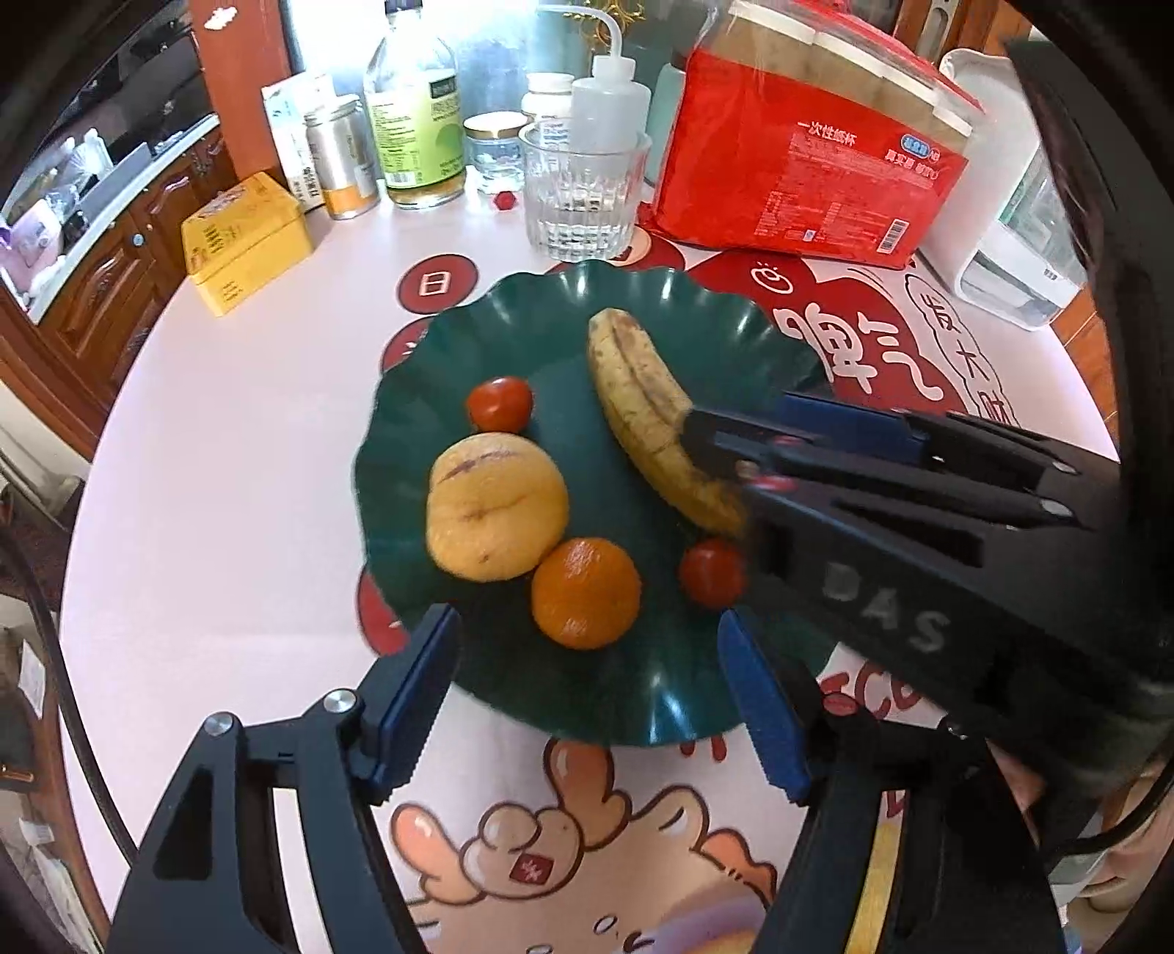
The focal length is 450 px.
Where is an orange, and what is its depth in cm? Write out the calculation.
Pixel: (585, 591)
Edge pixels: (586, 538), (586, 650)
Span in the image = 650 − 538 = 112 px
Actual span ≈ 3.9 cm
Depth = focal length × actual span ÷ span in the image = 450 × 3.9 ÷ 112 = 15.7 cm
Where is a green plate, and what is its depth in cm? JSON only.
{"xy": [412, 412], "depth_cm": 19.2}
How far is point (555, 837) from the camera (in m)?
0.141
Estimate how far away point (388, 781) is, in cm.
6.4
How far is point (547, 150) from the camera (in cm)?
19.9
